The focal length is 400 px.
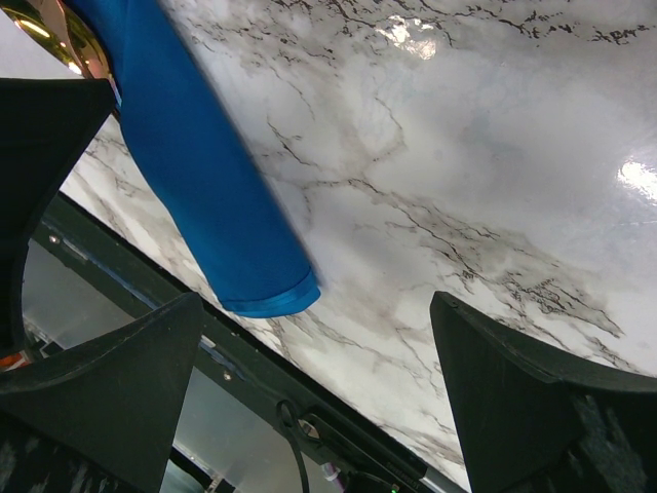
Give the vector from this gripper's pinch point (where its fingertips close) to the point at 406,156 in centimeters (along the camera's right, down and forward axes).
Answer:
(3.8, -5.9, 2.2)

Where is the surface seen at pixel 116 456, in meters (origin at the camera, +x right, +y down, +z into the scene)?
(-0.049, 0.047, 0.090)

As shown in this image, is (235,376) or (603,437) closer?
(603,437)

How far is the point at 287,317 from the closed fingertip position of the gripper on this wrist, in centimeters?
15.3

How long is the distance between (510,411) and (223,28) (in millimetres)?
184

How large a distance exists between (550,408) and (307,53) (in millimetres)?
153

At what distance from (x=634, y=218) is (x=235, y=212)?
7.01 inches

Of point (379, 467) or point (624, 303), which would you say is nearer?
point (624, 303)

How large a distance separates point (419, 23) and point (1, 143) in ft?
0.533

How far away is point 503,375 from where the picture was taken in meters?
0.088

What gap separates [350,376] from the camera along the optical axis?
30.1 cm

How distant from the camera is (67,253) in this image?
1.427ft

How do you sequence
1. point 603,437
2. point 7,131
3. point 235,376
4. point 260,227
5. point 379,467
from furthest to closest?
point 235,376, point 379,467, point 260,227, point 7,131, point 603,437

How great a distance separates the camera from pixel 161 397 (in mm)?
114

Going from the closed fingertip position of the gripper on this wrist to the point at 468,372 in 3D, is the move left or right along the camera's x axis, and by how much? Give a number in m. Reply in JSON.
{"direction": "right", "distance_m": 0.044}

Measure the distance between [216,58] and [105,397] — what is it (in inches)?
6.30

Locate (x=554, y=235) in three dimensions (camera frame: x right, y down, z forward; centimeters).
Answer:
(8.9, -0.5, 15.9)

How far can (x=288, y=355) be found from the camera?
331 mm

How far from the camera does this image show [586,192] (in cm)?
14.4

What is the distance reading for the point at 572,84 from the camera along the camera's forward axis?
12.7 cm

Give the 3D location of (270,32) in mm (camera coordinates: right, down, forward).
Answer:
(-26, -91, 168)

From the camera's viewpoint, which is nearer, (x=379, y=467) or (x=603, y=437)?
(x=603, y=437)

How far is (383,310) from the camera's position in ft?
0.781

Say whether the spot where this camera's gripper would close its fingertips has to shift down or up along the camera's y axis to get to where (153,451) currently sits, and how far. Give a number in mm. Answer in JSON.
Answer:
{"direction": "down", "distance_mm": 35}

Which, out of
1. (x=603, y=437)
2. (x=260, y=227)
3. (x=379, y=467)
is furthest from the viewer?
(x=379, y=467)

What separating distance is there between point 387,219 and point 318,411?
234 mm

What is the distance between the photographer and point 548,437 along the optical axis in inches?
2.75
